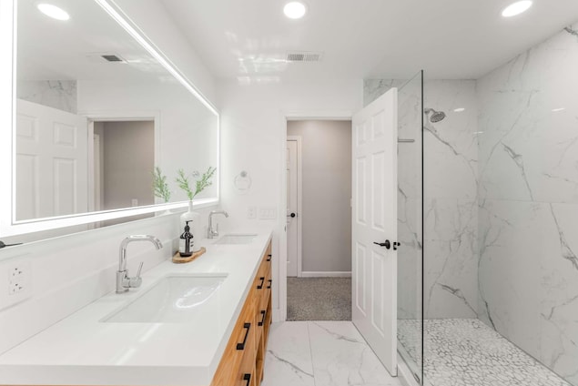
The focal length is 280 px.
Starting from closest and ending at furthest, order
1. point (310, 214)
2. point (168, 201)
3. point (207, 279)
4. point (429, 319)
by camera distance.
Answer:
point (207, 279)
point (168, 201)
point (429, 319)
point (310, 214)

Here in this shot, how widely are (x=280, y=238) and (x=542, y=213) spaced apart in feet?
6.94

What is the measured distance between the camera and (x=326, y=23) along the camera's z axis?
6.10 feet

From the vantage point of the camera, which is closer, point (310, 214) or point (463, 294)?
point (463, 294)

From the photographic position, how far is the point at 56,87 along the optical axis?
94 centimetres

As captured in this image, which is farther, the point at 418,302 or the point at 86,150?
the point at 418,302

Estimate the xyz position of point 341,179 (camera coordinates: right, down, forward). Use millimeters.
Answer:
(772, -193, 4108)

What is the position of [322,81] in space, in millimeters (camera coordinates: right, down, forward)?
(332, -1097, 2767)

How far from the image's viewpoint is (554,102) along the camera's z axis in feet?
6.60

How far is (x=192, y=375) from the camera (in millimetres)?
666

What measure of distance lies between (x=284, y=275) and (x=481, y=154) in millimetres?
2250

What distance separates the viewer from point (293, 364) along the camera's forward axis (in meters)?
2.10

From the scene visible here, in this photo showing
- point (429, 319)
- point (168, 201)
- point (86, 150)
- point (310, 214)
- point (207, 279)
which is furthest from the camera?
point (310, 214)

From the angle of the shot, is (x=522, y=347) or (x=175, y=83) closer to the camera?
(x=175, y=83)

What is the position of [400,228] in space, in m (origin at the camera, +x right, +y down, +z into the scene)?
(0.77, 0.24, 1.95)

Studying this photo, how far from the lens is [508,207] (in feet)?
7.98

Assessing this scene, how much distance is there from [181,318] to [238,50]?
1.94 m

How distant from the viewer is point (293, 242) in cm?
412

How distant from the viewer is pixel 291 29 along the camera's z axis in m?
1.92

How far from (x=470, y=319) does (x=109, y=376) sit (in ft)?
10.2

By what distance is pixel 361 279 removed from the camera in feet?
8.14

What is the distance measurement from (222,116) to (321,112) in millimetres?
990

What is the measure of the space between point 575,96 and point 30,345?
3.03 m
